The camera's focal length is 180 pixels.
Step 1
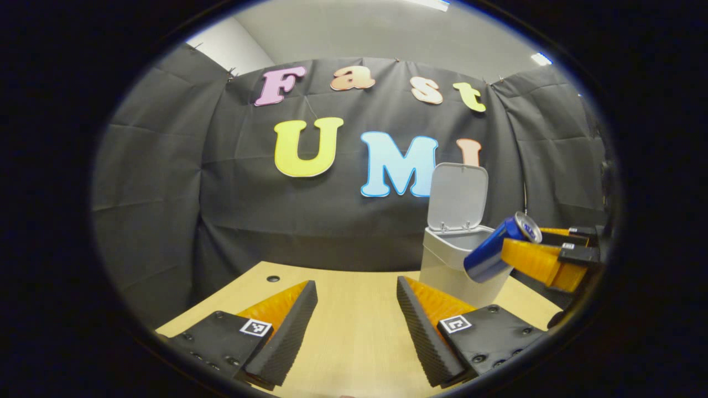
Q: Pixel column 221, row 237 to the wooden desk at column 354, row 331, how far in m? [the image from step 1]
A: 0.88 m
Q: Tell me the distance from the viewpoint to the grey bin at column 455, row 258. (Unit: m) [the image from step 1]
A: 0.30 m
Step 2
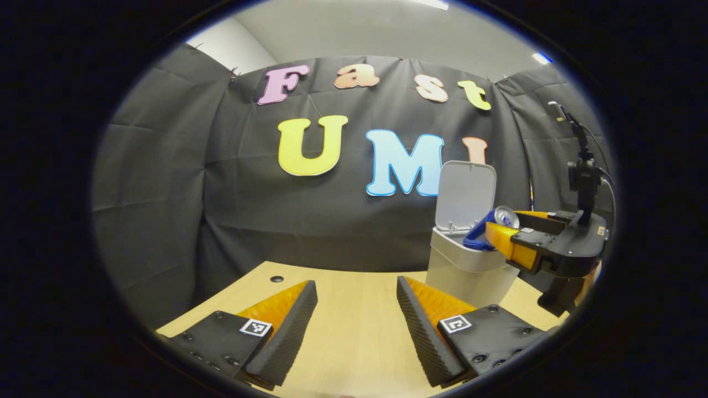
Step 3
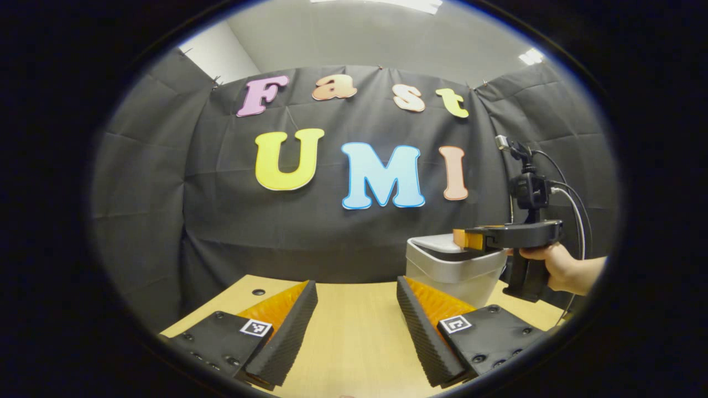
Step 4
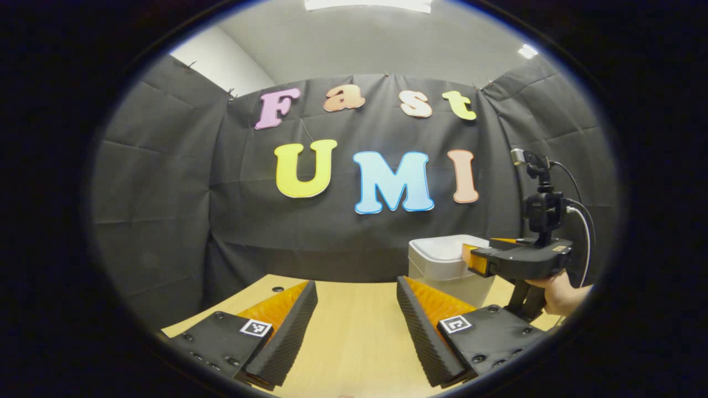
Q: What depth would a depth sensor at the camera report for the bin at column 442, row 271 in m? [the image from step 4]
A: 0.31 m
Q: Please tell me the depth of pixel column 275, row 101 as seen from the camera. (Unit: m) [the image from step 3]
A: 0.77 m
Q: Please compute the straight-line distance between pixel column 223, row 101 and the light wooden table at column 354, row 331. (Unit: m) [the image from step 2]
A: 1.50 m
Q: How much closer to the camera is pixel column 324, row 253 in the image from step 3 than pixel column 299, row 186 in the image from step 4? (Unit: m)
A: 0.11 m
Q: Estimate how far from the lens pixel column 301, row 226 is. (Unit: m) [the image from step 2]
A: 0.77 m
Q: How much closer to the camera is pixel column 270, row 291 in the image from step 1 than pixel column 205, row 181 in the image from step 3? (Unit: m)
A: 0.16 m
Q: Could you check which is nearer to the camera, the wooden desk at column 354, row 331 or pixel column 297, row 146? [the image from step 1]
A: the wooden desk at column 354, row 331
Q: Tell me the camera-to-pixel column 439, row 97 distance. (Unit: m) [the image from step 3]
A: 0.82 m
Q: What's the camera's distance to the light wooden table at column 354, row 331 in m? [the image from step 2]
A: 0.37 m
